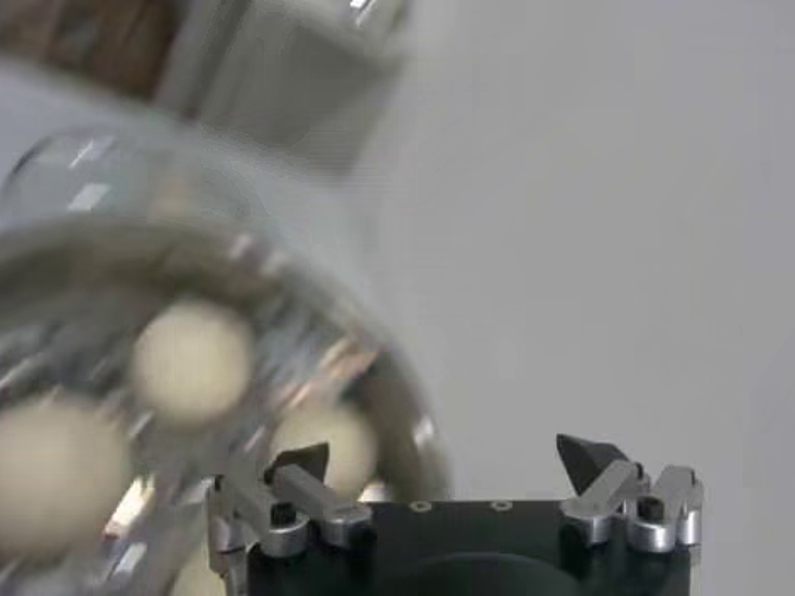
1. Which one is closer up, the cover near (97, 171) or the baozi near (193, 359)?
the baozi
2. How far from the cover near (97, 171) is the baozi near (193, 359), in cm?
41.1 cm
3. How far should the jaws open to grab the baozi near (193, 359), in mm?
73 mm
